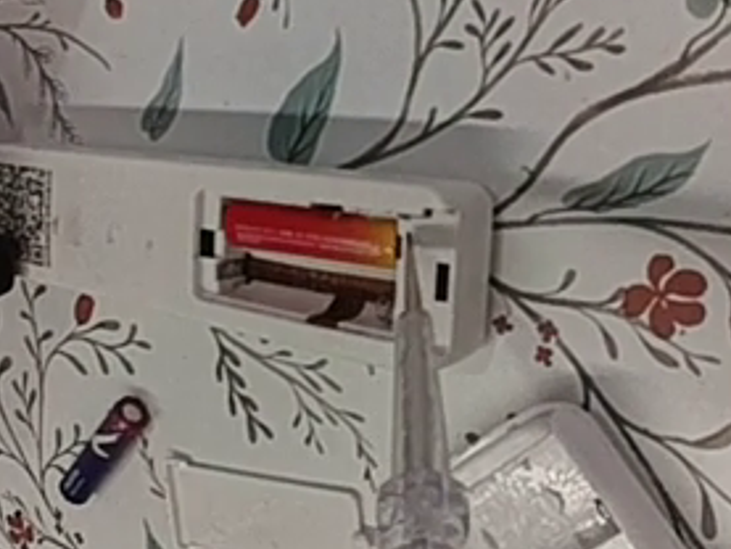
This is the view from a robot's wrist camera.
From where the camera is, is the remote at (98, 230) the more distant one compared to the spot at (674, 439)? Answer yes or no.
yes
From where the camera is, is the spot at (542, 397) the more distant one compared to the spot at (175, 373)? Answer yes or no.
no
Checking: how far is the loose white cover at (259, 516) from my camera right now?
22.0 centimeters
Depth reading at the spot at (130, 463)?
24.7 centimeters
